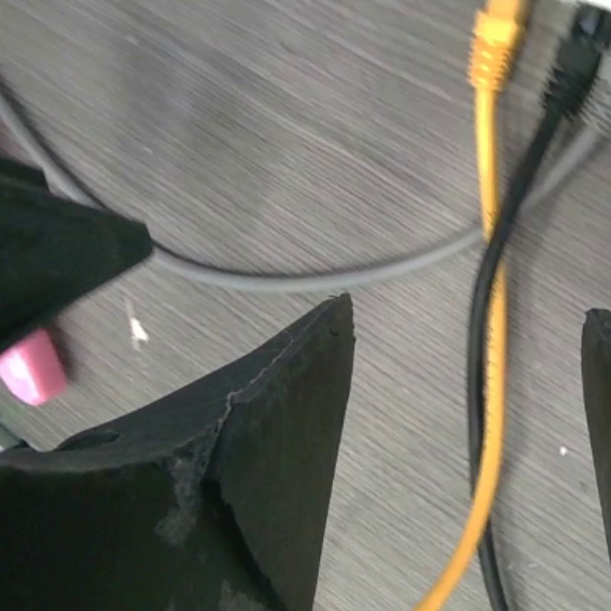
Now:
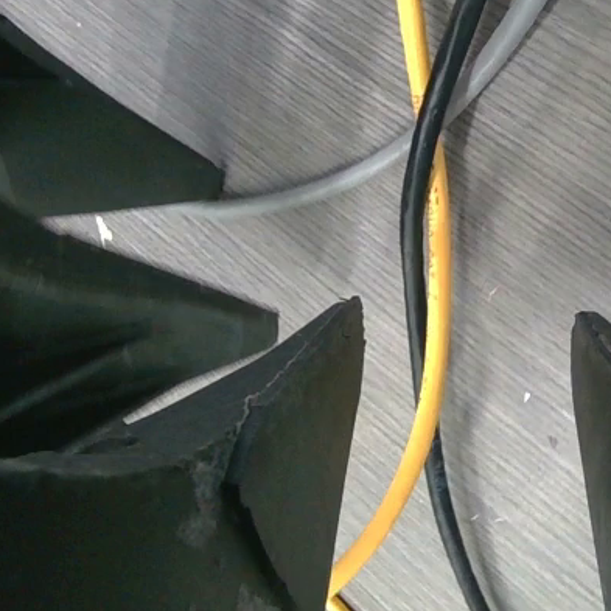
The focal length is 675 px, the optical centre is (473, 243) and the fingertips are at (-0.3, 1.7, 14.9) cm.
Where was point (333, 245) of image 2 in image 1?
[375, 325]
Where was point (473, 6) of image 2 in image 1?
[537, 152]
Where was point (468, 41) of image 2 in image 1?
[531, 178]
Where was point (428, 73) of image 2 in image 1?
[497, 199]
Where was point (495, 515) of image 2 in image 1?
[529, 561]
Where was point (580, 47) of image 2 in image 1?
out of view
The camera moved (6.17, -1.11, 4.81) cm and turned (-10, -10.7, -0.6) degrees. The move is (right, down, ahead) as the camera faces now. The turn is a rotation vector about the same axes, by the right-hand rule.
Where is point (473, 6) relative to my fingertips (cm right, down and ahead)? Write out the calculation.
Match in image 1: (537, 152)
Lens distortion: small
Without the rotation = (537, 152) rotated by (10, 10.7, 0.6) degrees = (676, 23)
Disparity in x = 676 - 473 = 203 px
Pixels from centre = 676 - 473 = 203 px
Depth = (focal length · move right - pixels from centre · move ahead) / disparity = (675 · 6.17 - 203 · 4.81) / 203 = (4164.75 - 976.43) / 203 = 3188.32 / 203 = 15.7 cm
Right of the camera = (x - centre x) · depth / focal length = (473 - 473) · 15.7 / 675 = 0.0 cm
Down from the camera = (y - centre y) · depth / focal length = (6 - 243) · 15.7 / 675 = -5.5 cm
From the fingertips = (right, down, depth) - fingertips = (0.0, -5.5, 15.7) - (-0.3, 1.7, 14.9) = (0.3, -7.2, 0.8) cm
Is that point where the fingertips would close? no
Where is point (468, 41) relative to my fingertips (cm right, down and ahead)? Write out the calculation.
Match in image 1: (531, 178)
Lens distortion: small
Without the rotation = (531, 178) rotated by (10, 10.7, 0.6) degrees = (668, 52)
Disparity in x = 668 - 468 = 200 px
Pixels from centre = 668 - 473 = 195 px
Depth = (focal length · move right - pixels from centre · move ahead) / disparity = (675 · 6.17 - 195 · 4.81) / 200 = (4164.75 - 937.95) / 200 = 3226.8 / 200 = 16.1 cm
Right of the camera = (x - centre x) · depth / focal length = (468 - 473) · 16.1 / 675 = -0.1 cm
Down from the camera = (y - centre y) · depth / focal length = (41 - 243) · 16.1 / 675 = -4.8 cm
From the fingertips = (right, down, depth) - fingertips = (-0.1, -4.8, 16.1) - (-0.3, 1.7, 14.9) = (0.2, -6.5, 1.2) cm
Is that point where the fingertips would close? no
